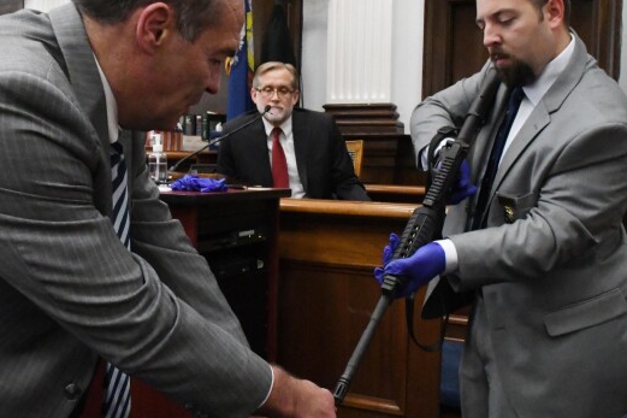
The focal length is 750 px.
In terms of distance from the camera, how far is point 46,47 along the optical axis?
1003 mm

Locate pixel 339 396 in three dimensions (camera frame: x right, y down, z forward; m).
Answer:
(0.04, 0.30, 1.20)

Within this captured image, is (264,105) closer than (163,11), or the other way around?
(163,11)

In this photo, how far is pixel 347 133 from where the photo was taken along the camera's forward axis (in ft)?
17.4

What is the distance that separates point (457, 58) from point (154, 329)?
4.56 meters

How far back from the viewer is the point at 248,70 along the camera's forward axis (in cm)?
534

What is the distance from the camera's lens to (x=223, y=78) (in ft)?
20.6

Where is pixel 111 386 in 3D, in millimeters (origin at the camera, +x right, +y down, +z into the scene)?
(-414, 362, 1514)

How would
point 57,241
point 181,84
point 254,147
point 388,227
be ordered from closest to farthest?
point 57,241 < point 181,84 < point 388,227 < point 254,147

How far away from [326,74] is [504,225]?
4105mm

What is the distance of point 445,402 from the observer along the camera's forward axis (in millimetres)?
3233

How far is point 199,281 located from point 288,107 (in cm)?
227

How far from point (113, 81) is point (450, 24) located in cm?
440

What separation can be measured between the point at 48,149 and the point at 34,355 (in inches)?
12.9

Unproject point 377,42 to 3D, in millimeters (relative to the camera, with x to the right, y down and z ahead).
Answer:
(449, -1174, 5293)

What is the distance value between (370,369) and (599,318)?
0.93m

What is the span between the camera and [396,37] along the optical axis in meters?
5.31

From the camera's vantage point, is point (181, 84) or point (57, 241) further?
point (181, 84)

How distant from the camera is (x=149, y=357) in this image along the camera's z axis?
3.14 ft

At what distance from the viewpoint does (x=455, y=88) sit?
2.15 metres

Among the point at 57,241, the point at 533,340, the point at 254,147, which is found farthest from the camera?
the point at 254,147

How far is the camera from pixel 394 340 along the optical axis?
7.77 ft
